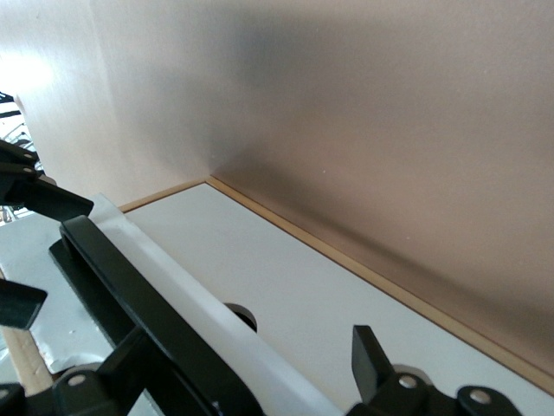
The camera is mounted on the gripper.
So how far is the point seen at 131,295 from the spot at pixel 175,134, in centimeters? Use a full sentence. The spot at pixel 175,134 lies at a distance from the point seen at 131,295 of about 25.9 cm.
Depth estimate for the spot at pixel 35,59, please. Give it in centimeters. Use a full sentence. Looking through the camera, the spot at pixel 35,59 is about 66.3 cm away.
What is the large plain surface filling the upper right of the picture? A smooth brownish panel or wall
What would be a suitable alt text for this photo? A close view past black gripper parts of a white panel with a tan edge against a brownish surface.
Is the spot at pixel 205,349 at less than 6 cm from the camera? True or false? false
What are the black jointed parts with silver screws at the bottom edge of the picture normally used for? They are gripper parts, used for grasping and holding objects.
i need the depth for the point seen at 131,295
Give it in centimeters. Use a full sentence. The point seen at 131,295 appears at a camera distance of 15.6 cm.
